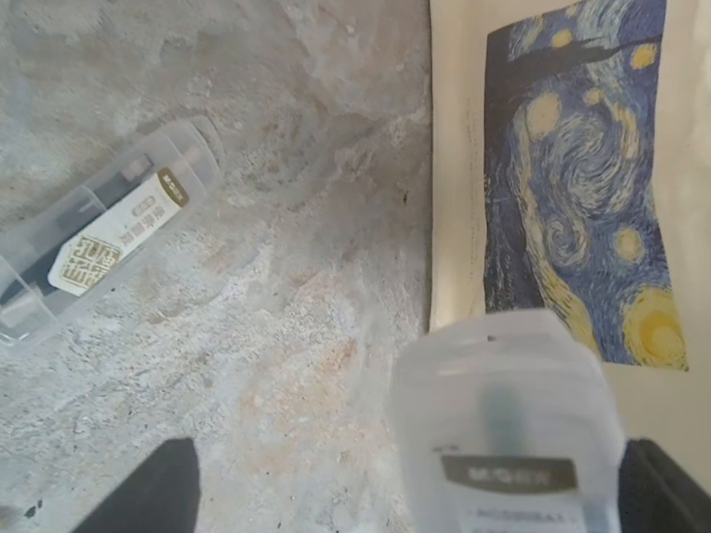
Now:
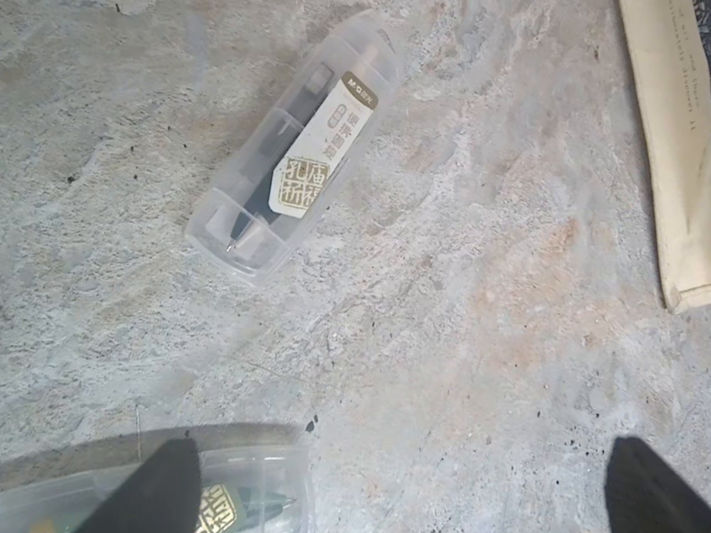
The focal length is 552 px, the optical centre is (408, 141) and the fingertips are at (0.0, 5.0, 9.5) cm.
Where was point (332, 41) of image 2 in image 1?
[159, 136]
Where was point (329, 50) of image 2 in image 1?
[154, 144]
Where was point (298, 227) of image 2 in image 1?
[74, 304]
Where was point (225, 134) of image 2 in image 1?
[23, 199]
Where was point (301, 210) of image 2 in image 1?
[81, 288]
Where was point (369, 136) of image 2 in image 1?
[174, 229]
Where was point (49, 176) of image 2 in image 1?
out of view
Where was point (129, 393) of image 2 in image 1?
out of view
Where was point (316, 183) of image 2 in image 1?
[105, 265]
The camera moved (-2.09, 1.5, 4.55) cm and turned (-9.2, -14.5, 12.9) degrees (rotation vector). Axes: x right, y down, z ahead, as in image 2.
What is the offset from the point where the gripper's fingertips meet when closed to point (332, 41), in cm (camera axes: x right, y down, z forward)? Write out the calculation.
Match in image 1: (159, 136)
Lens distortion: small, but non-square pixels can throw off triangulation
Depth: about 26.6 cm
Right of the camera: about -3.7 cm
Down from the camera: about -4.5 cm
From the fingertips = (right, down, depth) - fingertips = (-3.7, -4.5, 26.6) - (0.0, 5.0, 9.5) = (-3.7, -9.5, 17.1) cm
Between the fingers? no
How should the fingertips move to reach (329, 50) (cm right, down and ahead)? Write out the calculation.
Match in image 1: (154, 144)
Lens distortion: small, but non-square pixels can throw off triangulation
Depth: about 26.4 cm
Right of the camera: about -3.7 cm
Down from the camera: about -4.1 cm
From the fingertips = (right, down, depth) - fingertips = (-3.7, -4.1, 26.4) - (0.0, 5.0, 9.5) = (-3.7, -9.1, 16.9) cm
Between the fingers? no
